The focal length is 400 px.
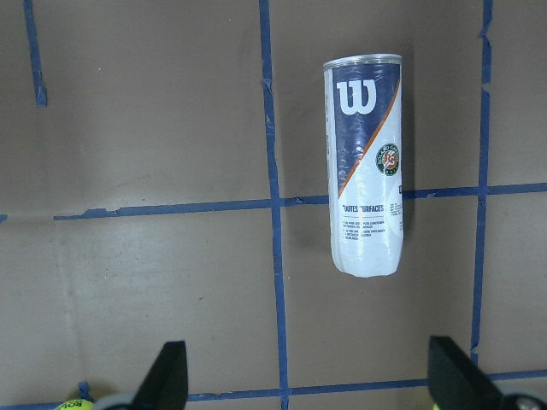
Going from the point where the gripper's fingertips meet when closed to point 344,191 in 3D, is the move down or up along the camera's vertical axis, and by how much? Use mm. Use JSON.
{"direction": "up", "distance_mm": 71}

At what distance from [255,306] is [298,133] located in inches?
8.16

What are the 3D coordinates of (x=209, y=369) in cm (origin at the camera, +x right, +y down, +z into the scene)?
(-8.0, 20.0, 48.4)

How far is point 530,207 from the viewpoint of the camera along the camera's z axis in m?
0.46

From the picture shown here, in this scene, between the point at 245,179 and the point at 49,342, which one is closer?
the point at 245,179

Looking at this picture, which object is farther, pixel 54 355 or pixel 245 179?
pixel 54 355

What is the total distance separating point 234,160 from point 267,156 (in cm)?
3.6

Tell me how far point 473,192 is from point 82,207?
44.1cm

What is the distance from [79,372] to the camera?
481 millimetres

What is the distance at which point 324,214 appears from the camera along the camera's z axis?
45.4 centimetres

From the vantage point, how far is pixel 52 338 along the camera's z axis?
47.2 centimetres

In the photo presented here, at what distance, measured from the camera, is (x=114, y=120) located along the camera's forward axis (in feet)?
1.40

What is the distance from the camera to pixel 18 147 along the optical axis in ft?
1.41

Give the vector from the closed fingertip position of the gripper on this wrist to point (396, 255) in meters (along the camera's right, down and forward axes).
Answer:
(0.109, -0.007, 0.236)

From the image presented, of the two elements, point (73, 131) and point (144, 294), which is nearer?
point (73, 131)

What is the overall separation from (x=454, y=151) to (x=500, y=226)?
0.349ft

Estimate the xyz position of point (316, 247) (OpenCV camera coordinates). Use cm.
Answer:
(4.8, 4.9, 46.0)

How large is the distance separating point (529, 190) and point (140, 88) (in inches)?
17.68

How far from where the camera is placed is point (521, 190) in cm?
45.4

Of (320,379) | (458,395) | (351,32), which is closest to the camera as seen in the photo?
(458,395)

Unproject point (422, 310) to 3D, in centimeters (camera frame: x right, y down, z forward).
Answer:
(17.7, 12.7, 47.8)

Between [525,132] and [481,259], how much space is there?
151 millimetres

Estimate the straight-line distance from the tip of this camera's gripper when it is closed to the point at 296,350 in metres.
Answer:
0.34

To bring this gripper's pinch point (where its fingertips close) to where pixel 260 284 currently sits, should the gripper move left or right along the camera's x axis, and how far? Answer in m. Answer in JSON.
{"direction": "left", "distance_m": 0.029}

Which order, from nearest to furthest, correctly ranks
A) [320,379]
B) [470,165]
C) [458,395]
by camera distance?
[458,395], [470,165], [320,379]

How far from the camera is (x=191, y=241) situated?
1.491 ft

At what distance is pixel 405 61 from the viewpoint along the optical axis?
42.6 centimetres
